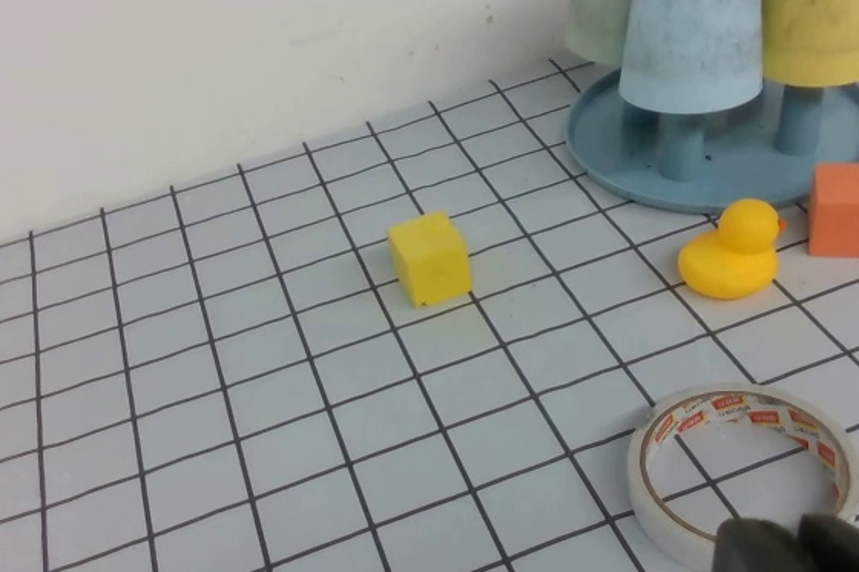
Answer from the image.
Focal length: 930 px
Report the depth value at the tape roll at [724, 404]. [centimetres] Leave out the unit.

42.0

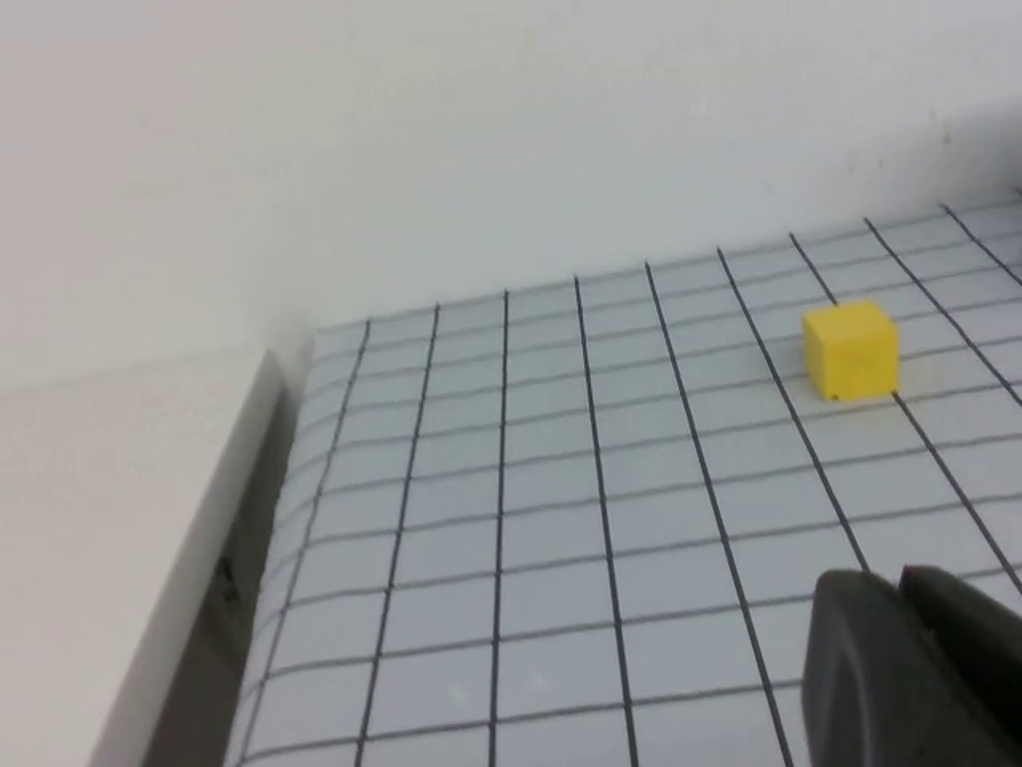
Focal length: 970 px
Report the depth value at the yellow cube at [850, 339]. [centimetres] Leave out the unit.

45.2

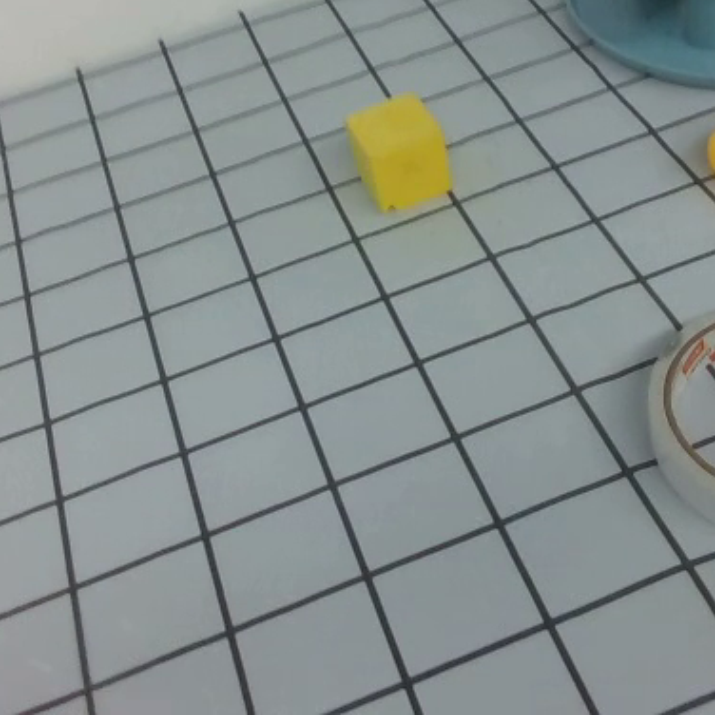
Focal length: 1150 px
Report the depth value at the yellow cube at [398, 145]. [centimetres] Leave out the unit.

49.2

